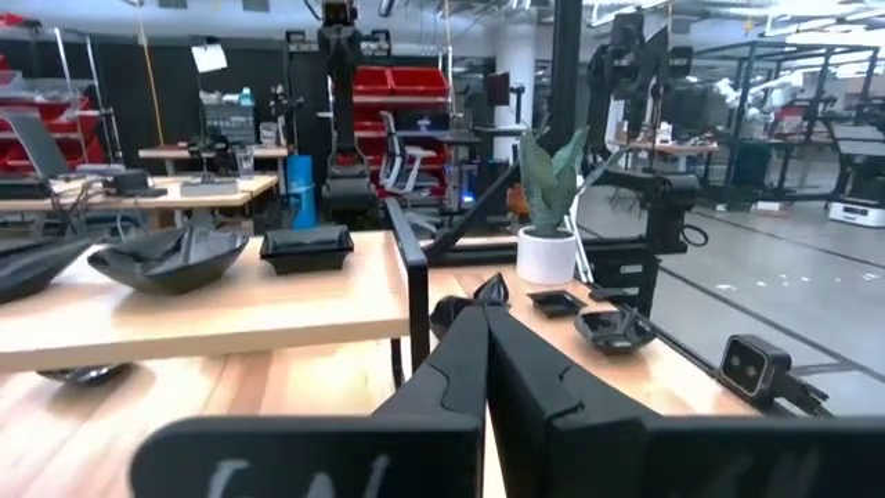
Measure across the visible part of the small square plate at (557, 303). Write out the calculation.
True size ≈ 7.1 cm
Edges: (534, 304), (585, 304)
Size in the image = 585 − 534 = 51 px
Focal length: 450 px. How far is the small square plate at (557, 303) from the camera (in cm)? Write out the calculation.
Distance from the camera = focal length × true size / size in the image = 450 × 7.1 / 51 = 62.6 cm
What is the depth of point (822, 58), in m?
4.236
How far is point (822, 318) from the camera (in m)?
2.531
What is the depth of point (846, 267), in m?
3.386
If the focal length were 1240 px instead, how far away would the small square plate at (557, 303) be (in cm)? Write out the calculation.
Distance from the camera = focal length × true size / size in the image = 1240 × 7.1 / 51 = 172.6 cm
